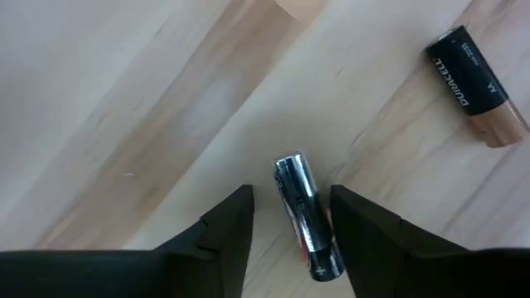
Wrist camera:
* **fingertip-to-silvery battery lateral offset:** Right 3 millimetres
